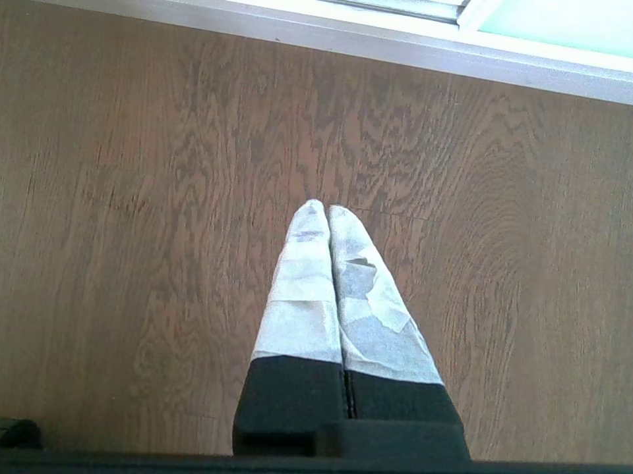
- which one closer to camera, pixel column 566, row 103 or pixel column 12, row 128? Answer in JSON.
- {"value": "pixel column 12, row 128"}
- What's the length of the vector from pixel column 469, row 145 to pixel column 491, row 41? (Unit: inches) Answer in JSON.
- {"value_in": 5.7}
- Guess how far pixel column 467, row 191 is from the lens. (Unit: inches) Answer in JSON.
- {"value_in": 25.7}
- I want to know how far pixel column 541, row 278 is from pixel column 95, row 353. (Unit: inches) Answer in JSON.
- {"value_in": 26.4}
- Find the distance between pixel column 541, row 278 and the camera. (Unit: inches) Answer in JSON.
- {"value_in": 26.1}
- Estimate depth: pixel column 469, row 145. (Unit: inches) Answer in JSON.
- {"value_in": 25.8}
